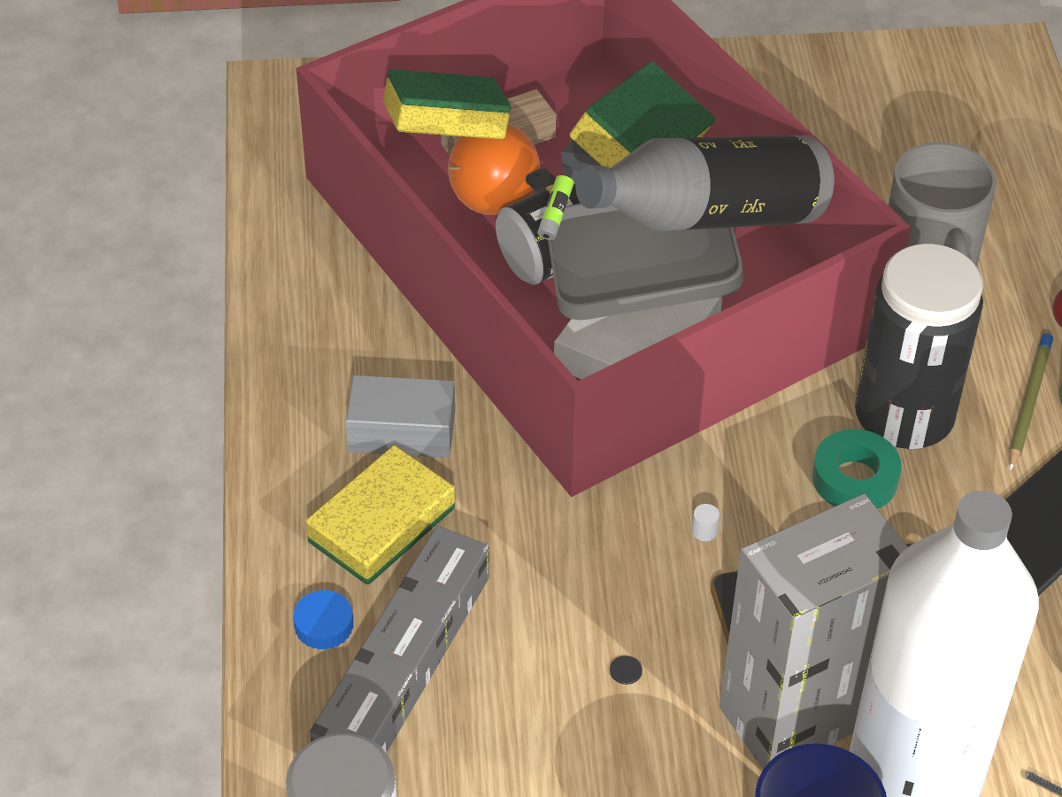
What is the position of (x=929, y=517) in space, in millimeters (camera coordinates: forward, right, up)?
(1630, 292, -87)

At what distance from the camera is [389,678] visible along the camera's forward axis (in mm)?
1487

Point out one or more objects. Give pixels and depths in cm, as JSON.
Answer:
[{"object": "key", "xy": [541, 181], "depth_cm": 175.2}]

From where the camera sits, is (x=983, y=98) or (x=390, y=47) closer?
(x=390, y=47)

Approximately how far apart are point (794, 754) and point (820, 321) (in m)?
0.412

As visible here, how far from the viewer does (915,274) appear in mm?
1579

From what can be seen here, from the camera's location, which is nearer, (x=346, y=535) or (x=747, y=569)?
(x=747, y=569)

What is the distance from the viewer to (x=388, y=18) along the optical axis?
3.110m

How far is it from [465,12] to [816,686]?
67.9 centimetres

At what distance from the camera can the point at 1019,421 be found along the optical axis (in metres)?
1.679

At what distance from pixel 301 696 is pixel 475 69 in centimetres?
60.5

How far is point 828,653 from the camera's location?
1405 millimetres

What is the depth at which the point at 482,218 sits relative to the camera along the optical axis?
1.822 metres

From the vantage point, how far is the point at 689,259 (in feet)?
5.493

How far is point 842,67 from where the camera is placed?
1951 mm

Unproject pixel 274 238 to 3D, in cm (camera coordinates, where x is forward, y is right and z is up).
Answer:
(180.8, -20.8, 13.0)

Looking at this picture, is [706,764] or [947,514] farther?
[947,514]

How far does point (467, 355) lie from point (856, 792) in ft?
1.601
